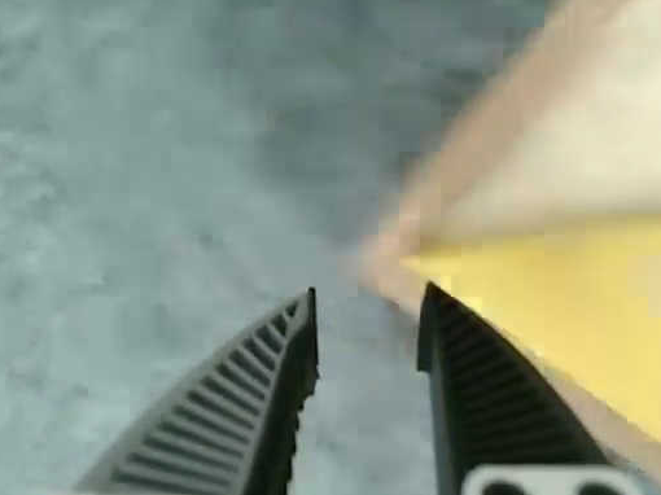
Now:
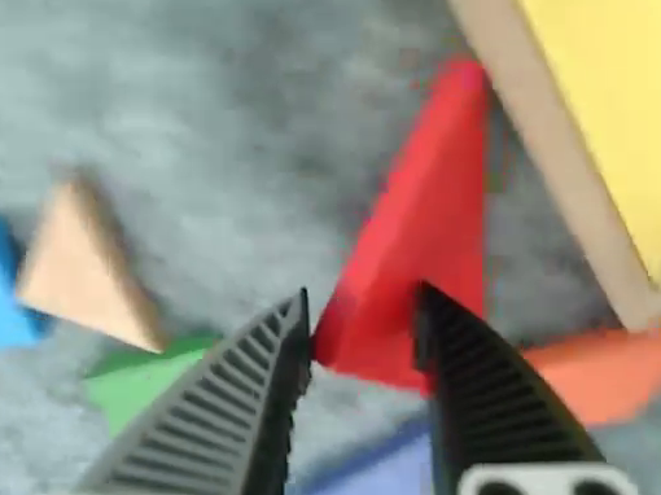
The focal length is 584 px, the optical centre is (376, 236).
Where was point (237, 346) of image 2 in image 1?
on the gripper
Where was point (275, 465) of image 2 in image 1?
on the gripper
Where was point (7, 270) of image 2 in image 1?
out of view
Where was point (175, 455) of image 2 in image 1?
on the gripper
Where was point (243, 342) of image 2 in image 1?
on the gripper
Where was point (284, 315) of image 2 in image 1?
on the gripper
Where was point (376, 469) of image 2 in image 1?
out of view
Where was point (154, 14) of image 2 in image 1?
[325, 439]
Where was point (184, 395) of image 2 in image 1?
on the gripper
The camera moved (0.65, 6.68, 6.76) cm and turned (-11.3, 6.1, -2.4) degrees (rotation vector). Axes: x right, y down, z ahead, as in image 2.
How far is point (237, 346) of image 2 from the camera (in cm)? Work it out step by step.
Match in image 1: it moves with the camera, so can't triangulate
Estimated depth ≈ 10.5 cm
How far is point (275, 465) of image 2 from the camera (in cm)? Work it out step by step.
Match in image 1: it moves with the camera, so can't triangulate
Estimated depth ≈ 9.1 cm
